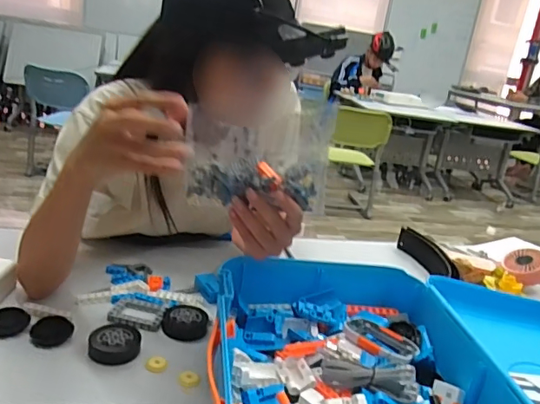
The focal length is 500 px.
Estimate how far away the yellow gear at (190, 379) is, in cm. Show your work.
Endpoints: (178, 379), (200, 379)
True size ≈ 2.5 cm
Size in pixels = 200 - 178 = 22 px
Distance from the camera = focal length · true size / size in pixels = 500 · 2.5 / 22 = 56.8 cm
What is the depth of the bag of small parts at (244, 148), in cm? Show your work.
Endpoints: (187, 134), (332, 134)
True size ≈ 15.8 cm
Size in pixels = 332 - 187 = 145 px
Distance from the camera = focal length · true size / size in pixels = 500 · 15.8 / 145 = 54.5 cm
